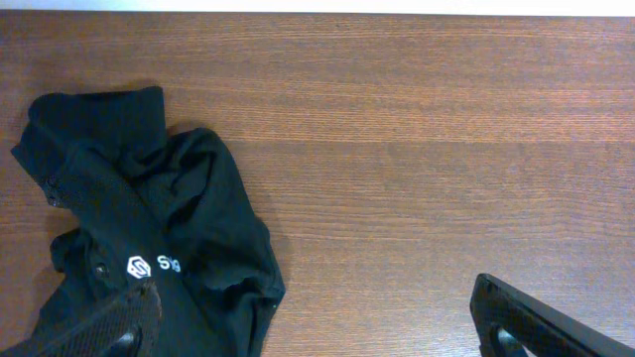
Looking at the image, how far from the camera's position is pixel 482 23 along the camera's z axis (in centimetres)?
36.6

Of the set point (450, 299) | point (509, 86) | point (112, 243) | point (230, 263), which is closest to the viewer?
point (112, 243)

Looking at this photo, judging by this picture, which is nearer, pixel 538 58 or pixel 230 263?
pixel 230 263

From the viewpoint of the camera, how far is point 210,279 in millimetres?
290

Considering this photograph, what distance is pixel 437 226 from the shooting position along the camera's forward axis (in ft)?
1.119

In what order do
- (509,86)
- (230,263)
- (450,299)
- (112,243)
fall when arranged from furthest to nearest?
(509,86) > (450,299) > (230,263) > (112,243)

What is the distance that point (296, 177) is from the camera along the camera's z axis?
0.345 meters

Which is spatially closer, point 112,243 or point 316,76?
point 112,243

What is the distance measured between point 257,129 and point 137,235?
6.15 inches

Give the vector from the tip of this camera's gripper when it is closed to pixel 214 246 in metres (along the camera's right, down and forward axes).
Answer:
(-0.097, 0.030, 0.208)

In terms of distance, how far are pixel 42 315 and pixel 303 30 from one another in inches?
15.30

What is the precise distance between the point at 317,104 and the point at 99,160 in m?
0.212

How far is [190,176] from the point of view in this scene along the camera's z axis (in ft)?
0.987

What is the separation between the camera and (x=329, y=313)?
0.330 metres

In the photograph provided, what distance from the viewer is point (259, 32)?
0.362 metres

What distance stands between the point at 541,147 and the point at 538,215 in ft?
0.247

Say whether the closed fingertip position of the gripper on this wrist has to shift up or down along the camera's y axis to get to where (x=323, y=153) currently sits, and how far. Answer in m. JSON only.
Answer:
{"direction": "up", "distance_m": 0.061}

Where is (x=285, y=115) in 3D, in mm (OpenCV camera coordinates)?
(-36, -69, 352)

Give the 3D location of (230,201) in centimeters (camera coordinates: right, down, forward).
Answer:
(-8.5, 2.2, 31.3)

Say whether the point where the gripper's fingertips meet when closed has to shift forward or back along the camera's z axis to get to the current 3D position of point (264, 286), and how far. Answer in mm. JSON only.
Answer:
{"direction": "forward", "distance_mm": 212}

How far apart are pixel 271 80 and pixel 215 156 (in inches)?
4.17

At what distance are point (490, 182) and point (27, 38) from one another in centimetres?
53.9

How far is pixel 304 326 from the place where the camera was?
32.8 cm

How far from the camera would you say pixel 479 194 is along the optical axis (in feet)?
1.132

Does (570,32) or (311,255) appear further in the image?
(570,32)

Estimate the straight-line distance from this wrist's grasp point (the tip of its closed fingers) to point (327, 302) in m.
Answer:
0.254

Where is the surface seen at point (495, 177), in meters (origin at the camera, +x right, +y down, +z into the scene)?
(0.192, -0.002, 0.347)
